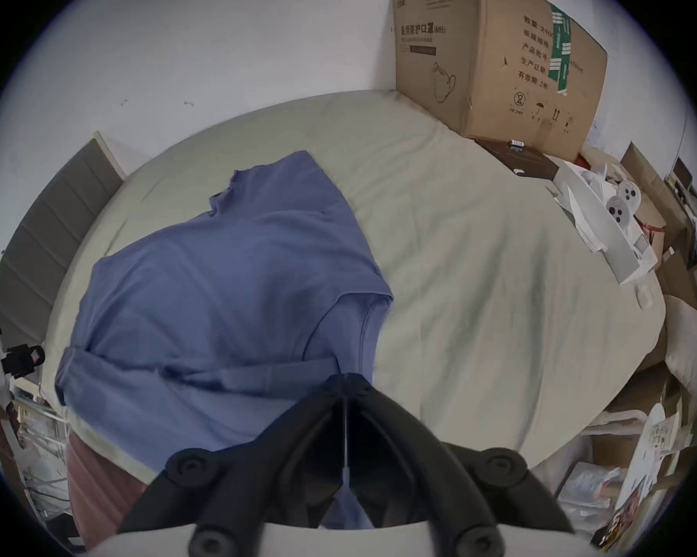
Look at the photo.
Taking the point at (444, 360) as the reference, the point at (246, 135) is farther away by 33.5 cm.
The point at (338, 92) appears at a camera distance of 72.2 cm.
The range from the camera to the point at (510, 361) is 16.6 cm.
